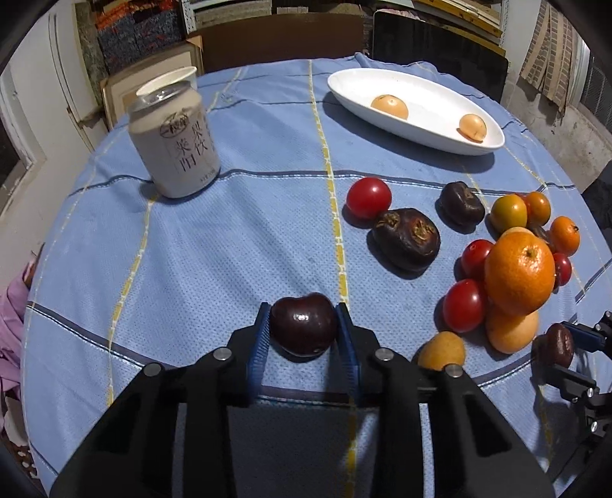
Weighing the spot at (404,313) against the dark cherry at (303,326) for camera distance, the nearer is the dark cherry at (303,326).
Looking through the camera, the spot at (362,57) is about 41 cm away.
The camera is separated from the spot at (283,113) by 26 cm.
Going straight from the dark cherry at (303,326) to the spot at (283,113) covers 26 cm.
From the viewpoint of this photo, the spot at (241,400) is 6 cm away.
The distance between the lens and the spot at (180,249) is 15 cm.
Taking depth into account, the spot at (206,230) and the spot at (142,256) are 6 cm apart.
The spot at (206,230) lies at roughly 16 cm from the camera.
